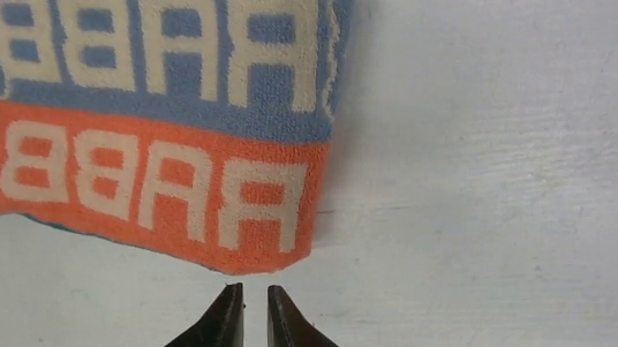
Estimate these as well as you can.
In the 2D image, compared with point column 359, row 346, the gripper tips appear higher.
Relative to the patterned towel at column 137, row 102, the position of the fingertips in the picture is lower.
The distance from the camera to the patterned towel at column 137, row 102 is 193 mm.
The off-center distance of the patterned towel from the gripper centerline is 50 mm left.
